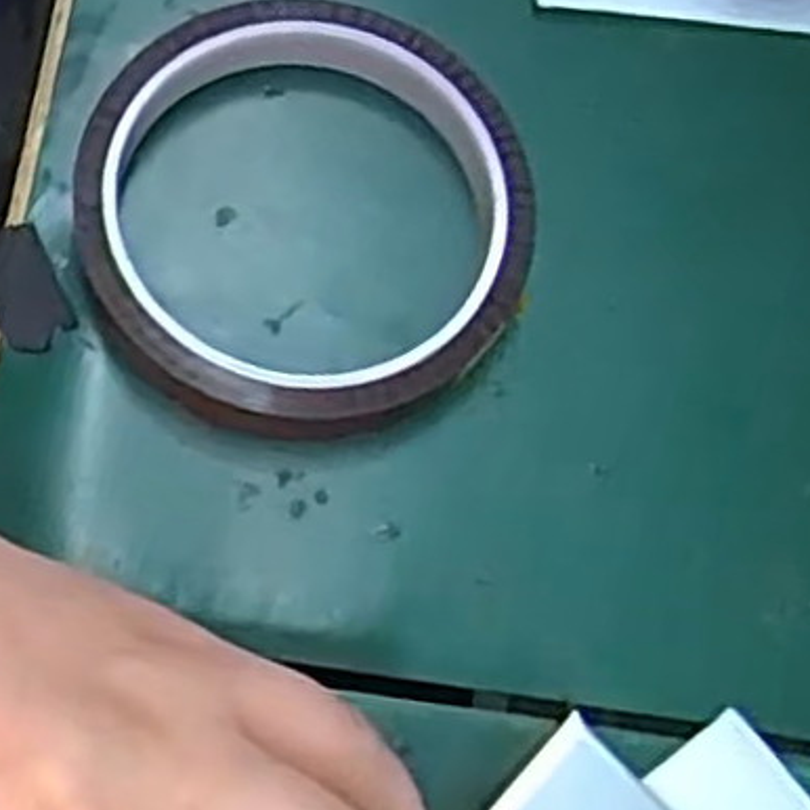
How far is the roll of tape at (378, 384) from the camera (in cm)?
28.0
